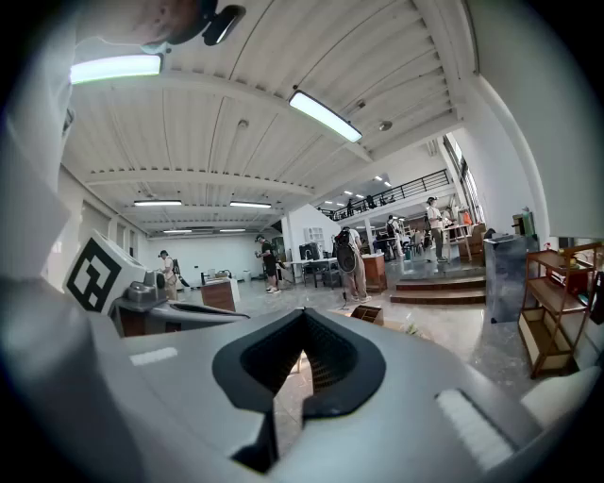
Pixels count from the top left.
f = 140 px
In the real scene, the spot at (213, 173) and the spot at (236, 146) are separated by 0.87 meters, point to point.
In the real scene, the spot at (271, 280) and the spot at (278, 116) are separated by 3.78 meters, point to point.
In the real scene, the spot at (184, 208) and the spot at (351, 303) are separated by 4.85 meters, point to point.
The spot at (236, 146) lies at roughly 1.94 meters from the camera.
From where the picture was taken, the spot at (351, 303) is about 2.32 meters away.
